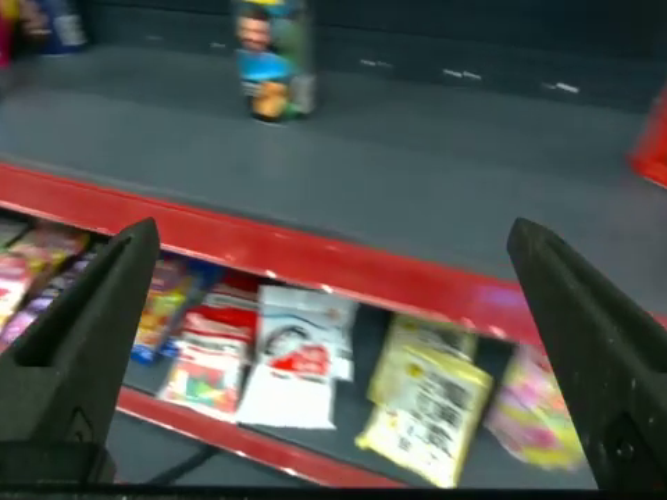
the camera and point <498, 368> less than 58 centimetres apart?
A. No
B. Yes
A
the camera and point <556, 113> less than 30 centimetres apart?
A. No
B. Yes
A
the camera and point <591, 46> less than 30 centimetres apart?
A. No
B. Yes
A
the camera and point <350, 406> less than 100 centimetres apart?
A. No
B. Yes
B
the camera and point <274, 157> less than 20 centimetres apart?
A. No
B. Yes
A
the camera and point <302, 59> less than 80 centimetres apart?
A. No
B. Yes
B
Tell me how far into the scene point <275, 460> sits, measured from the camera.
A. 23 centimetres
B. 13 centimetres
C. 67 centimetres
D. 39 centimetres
C
